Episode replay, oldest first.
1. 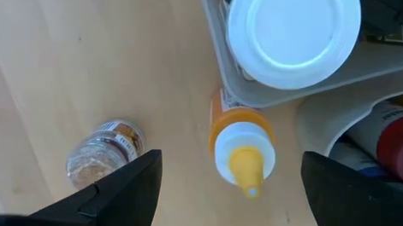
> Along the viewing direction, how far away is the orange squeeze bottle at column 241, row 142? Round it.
12 centimetres
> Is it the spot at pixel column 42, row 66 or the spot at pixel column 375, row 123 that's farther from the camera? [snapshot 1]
the spot at pixel column 42, row 66
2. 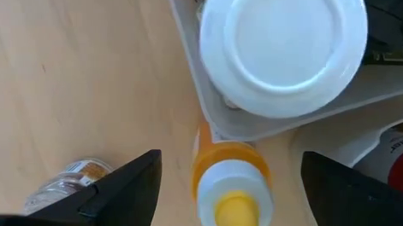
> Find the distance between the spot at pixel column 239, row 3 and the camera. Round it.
7 centimetres
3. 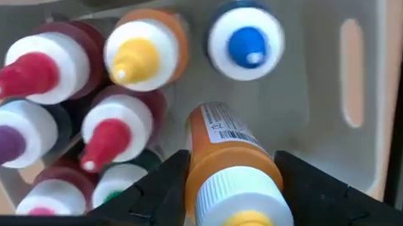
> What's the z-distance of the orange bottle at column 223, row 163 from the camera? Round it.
9 centimetres
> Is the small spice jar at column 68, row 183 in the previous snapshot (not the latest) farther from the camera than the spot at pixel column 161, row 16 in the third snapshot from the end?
no
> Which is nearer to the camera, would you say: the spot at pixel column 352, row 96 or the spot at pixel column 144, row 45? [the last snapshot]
the spot at pixel column 144, row 45
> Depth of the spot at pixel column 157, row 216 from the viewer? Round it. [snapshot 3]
6 centimetres
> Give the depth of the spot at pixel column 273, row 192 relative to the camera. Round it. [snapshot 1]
23 centimetres
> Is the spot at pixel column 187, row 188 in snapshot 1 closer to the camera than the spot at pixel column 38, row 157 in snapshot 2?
no
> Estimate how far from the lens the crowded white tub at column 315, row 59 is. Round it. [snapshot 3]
20 centimetres
